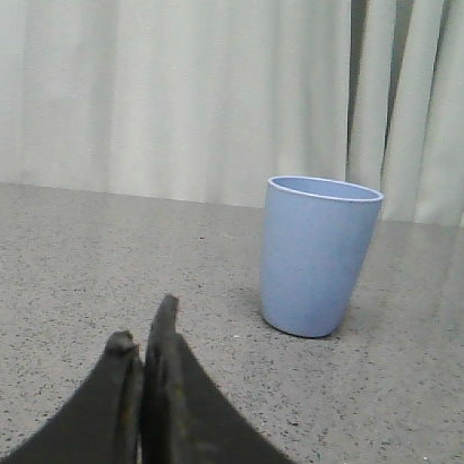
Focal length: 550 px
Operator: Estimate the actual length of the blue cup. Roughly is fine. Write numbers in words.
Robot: Twelve centimetres
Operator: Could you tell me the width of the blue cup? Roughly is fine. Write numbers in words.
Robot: Seven centimetres
